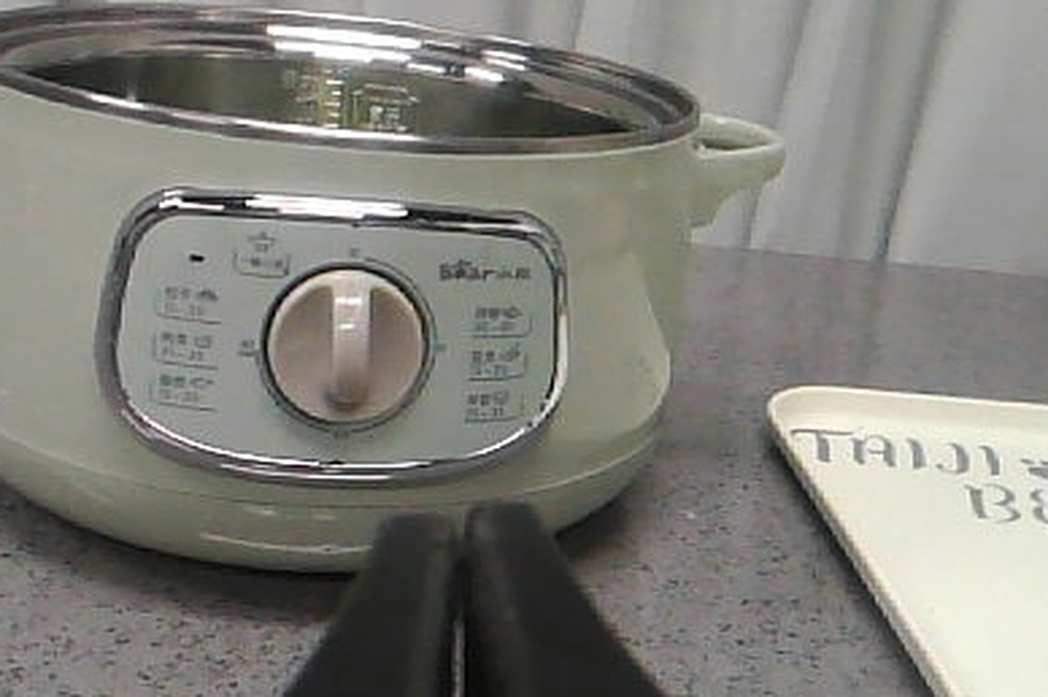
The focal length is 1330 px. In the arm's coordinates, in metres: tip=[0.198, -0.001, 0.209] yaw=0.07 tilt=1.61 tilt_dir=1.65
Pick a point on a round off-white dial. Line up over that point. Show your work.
Round off-white dial: at (341, 349)
Where the gripper would land: below the image
Error right in the image ≈ -0.015 m
Error up in the image ≈ 0.189 m
Image right, in the arm's axes = (cos(yaw), sin(yaw)) = (cos(0.07), sin(0.07)) = (0.998, 0.070)
Image up, in the arm's axes = (-sin(yaw), cos(yaw)) = (-0.070, 0.998)
Move = error right × image right + error up × image up = -0.015 × (0.998, 0.070) + 0.189 × (-0.070, 0.998) = (-0.028, 0.188) m
Target = tip + move = (0.198, -0.001) + (-0.028, 0.188) = (0.170, 0.187) m
Distance to move = √((-0.028)² + 0.188²) = 0.190 m
Lined up to begin with (within 0.02 m)? 0.190 ≥ 0.02, so no
